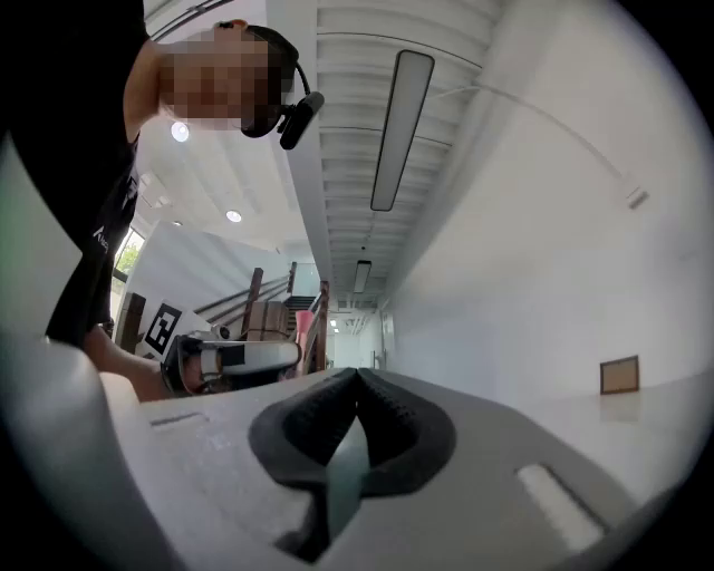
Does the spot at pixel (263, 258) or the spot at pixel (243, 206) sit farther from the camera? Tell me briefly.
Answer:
The spot at pixel (263, 258), I'd say.
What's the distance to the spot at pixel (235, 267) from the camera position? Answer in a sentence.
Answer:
I'd estimate 2.46 meters.
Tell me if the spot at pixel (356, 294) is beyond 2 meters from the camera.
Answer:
Yes.
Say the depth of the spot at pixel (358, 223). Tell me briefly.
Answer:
Close to 1.78 meters.
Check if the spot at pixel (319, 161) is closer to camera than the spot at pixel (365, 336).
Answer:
Yes.
